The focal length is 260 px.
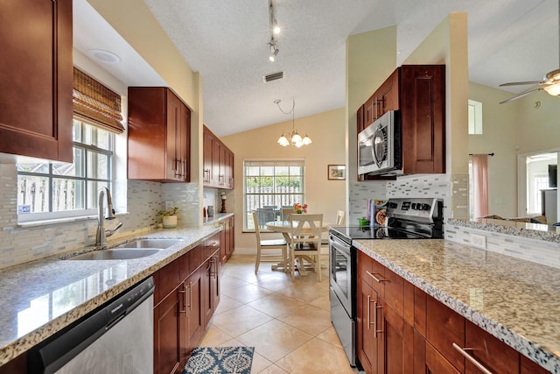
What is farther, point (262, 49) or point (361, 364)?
point (262, 49)

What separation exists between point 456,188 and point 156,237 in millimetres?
2275

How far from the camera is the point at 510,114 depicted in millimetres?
5680

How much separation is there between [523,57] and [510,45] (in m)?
0.50

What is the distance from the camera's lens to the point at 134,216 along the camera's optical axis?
2316 mm

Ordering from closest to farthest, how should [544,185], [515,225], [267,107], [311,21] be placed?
[515,225] < [311,21] < [267,107] < [544,185]

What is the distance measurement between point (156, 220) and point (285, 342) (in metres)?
1.72

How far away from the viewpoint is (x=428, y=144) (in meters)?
1.84

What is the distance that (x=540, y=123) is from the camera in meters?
5.18

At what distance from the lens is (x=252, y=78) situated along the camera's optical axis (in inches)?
119

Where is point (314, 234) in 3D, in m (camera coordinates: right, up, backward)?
(0.50, -0.69, -3.74)

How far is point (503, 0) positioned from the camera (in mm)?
2672

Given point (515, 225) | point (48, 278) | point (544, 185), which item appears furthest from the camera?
point (544, 185)

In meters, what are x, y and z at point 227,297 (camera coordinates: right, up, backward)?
(-0.64, -1.32, -3.09)

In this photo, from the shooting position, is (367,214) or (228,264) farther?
(228,264)

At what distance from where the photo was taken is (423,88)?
1857 mm

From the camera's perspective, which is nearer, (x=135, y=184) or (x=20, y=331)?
(x=20, y=331)

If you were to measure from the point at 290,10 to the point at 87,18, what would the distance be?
1412 millimetres

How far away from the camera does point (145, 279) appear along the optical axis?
3.94 feet

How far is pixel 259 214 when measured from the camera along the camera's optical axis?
5.58 metres

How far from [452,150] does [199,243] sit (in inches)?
76.7

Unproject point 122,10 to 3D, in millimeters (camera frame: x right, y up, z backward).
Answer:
(-924, 1029, -1505)

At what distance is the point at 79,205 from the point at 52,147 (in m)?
1.00
